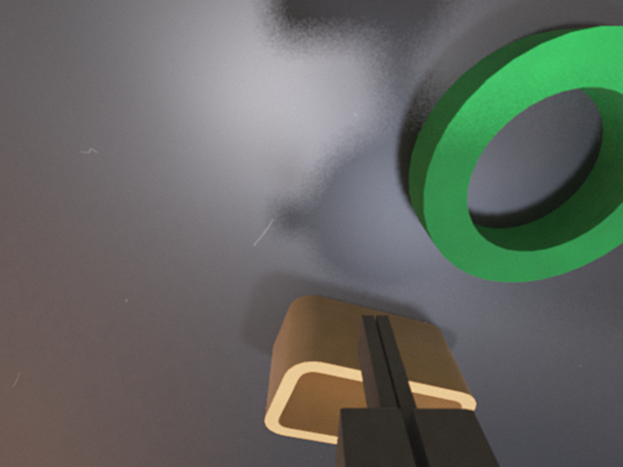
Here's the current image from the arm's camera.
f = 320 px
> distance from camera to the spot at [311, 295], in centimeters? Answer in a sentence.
The distance between the lens and the spot at [311, 295] is 20.3 cm.
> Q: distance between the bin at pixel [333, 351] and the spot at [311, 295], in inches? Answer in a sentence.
The segment joining the bin at pixel [333, 351] and the spot at [311, 295] has a length of 1.7 in.
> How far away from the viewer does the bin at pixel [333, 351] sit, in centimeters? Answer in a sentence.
The depth of the bin at pixel [333, 351] is 16.8 cm.
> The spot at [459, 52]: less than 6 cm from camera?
no
